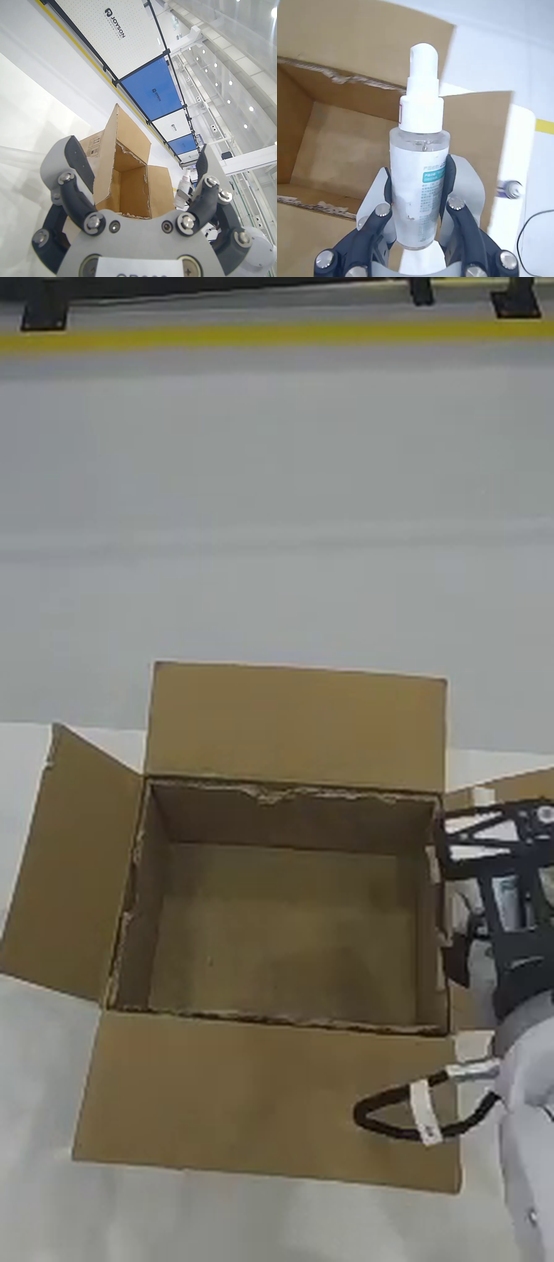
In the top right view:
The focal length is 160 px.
How long is the spray bottle @ (419,118) in reality (cm)? Answer in JSON.
=> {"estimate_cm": 13.1}
Grasp planning: width of the spray bottle @ (419,118) (cm)? Answer in JSON.
=> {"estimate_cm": 3.5}
